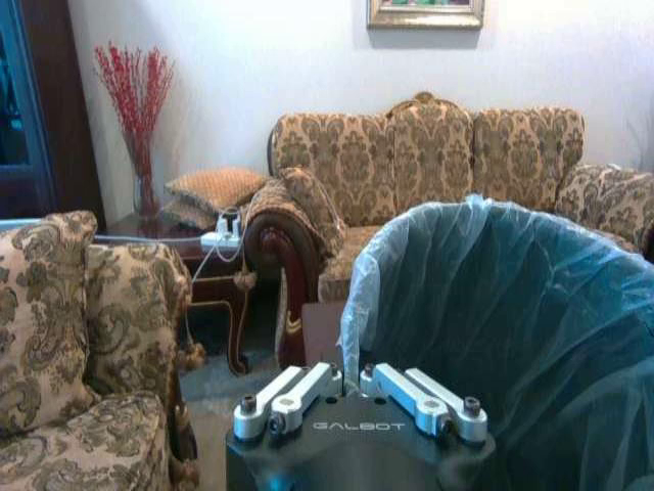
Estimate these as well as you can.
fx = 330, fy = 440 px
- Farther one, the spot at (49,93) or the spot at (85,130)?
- the spot at (85,130)
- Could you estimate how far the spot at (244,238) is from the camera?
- 1.42 metres
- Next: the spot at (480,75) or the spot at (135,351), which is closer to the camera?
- the spot at (135,351)
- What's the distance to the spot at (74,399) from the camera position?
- 0.78 metres
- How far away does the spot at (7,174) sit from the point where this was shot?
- 1.70 metres
